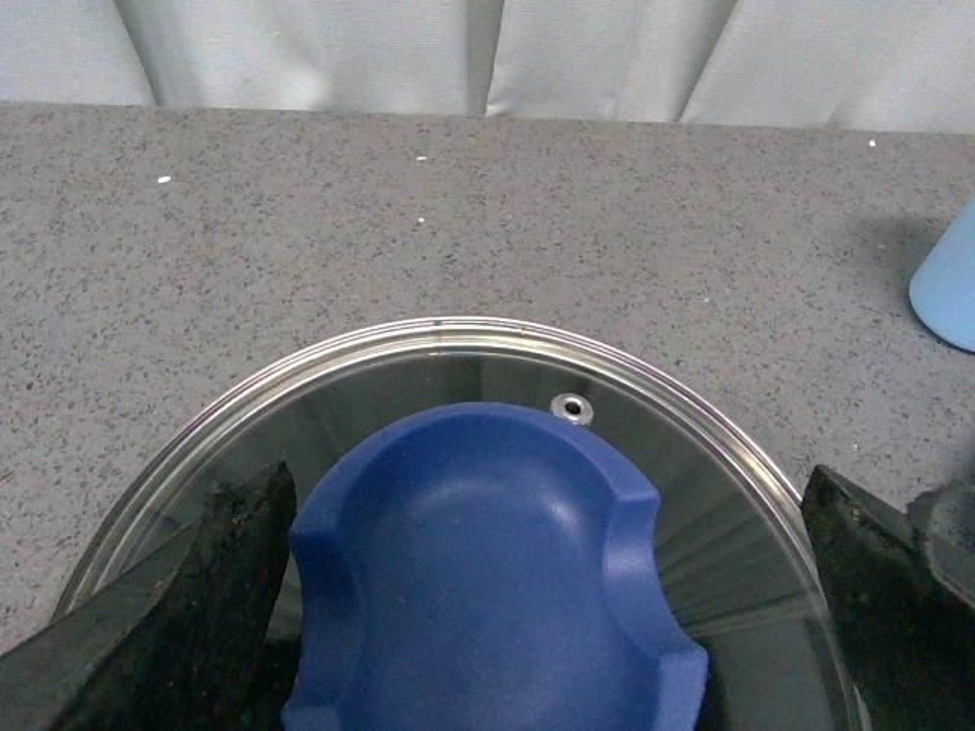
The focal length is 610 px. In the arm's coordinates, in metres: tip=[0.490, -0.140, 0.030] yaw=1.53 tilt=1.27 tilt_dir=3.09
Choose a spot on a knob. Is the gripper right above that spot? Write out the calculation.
Knob: pixel (488, 579)
Spot straight below the gripper: (547, 486)
Gap right in the image ≈ -0.010 m
Gap up in the image ≈ -0.018 m
Image right, in the arm's axes = (cos(yaw), sin(yaw)) = (cos(1.53), sin(1.53)) = (0.041, 0.999)
Image up, in the arm's axes = (-sin(yaw), cos(yaw)) = (-0.999, 0.041)
Move = gap right * image right + gap up * image up = -0.010 * (0.041, 0.999) + (-0.018) * (-0.999, 0.041) = (0.018, -0.011) m
Goal = tip + move = (0.490, -0.140) + (0.018, -0.011) = (0.508, -0.151) m
Length of the move = sqrt(0.018^2 + (-0.011)^2) = 0.021 m
Lined up (within 0.02 m)? 0.021 >= 0.02, so no
